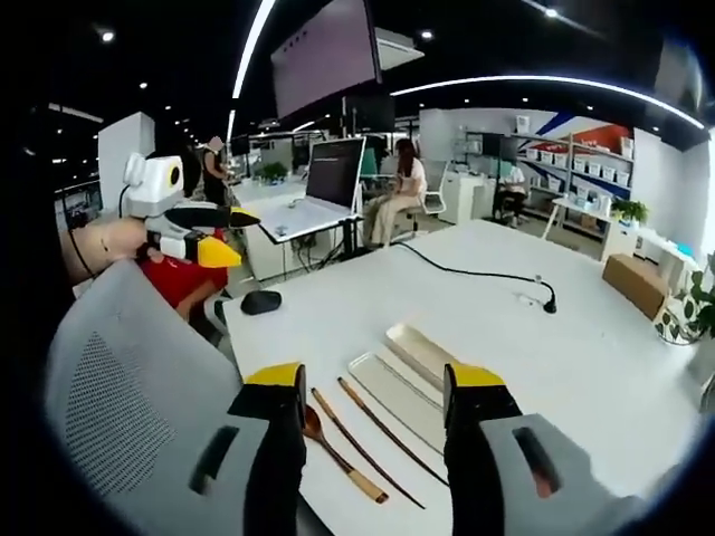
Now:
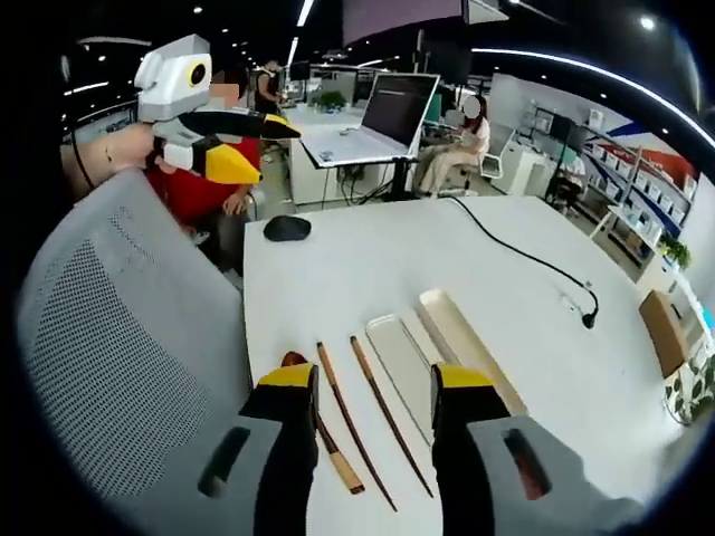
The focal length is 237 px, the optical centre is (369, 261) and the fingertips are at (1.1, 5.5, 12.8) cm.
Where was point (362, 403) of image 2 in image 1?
[364, 429]
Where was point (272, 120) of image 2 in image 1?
[236, 211]
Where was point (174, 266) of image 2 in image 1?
[176, 343]
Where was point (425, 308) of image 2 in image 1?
[394, 342]
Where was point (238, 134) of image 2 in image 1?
[211, 225]
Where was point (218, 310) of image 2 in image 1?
[217, 382]
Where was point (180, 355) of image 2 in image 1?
[185, 427]
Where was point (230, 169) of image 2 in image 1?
[218, 255]
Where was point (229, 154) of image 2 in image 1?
[215, 244]
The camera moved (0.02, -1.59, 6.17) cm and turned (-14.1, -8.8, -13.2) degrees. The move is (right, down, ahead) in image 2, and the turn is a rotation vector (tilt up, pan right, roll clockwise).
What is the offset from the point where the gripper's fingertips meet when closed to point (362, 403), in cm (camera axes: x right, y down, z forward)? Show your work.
Match in image 1: (364, 429)
Lens distortion: too large to triangulate
Estimated depth ≈ 23.7 cm
Right of the camera ≈ -0.8 cm
Down from the camera ≈ 16.4 cm
From the fingertips = (right, down, depth) - fingertips = (-0.8, 16.4, 23.7) - (1.1, 5.5, 12.8) = (-1.9, 10.9, 10.9) cm
Is that point where the fingertips would close? no
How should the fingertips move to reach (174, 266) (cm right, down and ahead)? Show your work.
Match in image 1: (176, 343)
Lens distortion: too large to triangulate
Estimated depth ≈ 20.9 cm
Right of the camera ≈ -23.0 cm
Down from the camera ≈ 0.6 cm
From the fingertips = (right, down, depth) - fingertips = (-23.0, 0.6, 20.9) - (1.1, 5.5, 12.8) = (-24.1, -4.9, 8.1) cm
Is that point where the fingertips would close? no
